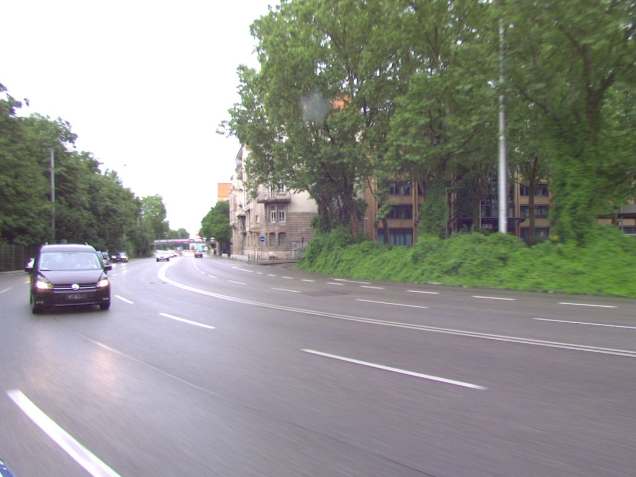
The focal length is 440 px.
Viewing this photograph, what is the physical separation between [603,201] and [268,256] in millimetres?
44297

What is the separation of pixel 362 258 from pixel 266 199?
30860mm

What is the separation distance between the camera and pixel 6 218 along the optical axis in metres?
36.6

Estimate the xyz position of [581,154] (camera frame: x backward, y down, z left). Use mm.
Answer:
(-19626, -3708, -12046)

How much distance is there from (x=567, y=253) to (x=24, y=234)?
42339 mm

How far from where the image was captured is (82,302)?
12483 mm

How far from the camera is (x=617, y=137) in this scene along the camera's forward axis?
68.9 ft

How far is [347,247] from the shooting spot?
3051 centimetres

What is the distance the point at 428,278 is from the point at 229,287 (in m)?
9.72

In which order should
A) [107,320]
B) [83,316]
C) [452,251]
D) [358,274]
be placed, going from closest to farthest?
[107,320] < [83,316] < [452,251] < [358,274]

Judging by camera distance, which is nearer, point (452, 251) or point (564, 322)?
point (564, 322)

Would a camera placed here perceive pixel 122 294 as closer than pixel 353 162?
Yes

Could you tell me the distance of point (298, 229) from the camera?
5851 centimetres

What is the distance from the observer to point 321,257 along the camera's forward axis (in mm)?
34651

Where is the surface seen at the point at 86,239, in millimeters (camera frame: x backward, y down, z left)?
(-59431, 208, 29877)

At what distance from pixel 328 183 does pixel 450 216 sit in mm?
10520

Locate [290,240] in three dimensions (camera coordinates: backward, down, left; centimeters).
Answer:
(-5831, 21, 355)

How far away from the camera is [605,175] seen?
19947mm

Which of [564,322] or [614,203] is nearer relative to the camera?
[564,322]

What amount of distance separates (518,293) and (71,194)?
5378 cm

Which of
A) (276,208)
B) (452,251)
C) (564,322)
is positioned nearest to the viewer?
(564,322)

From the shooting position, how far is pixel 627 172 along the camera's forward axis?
63.9ft

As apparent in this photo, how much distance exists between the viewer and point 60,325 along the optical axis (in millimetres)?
10030
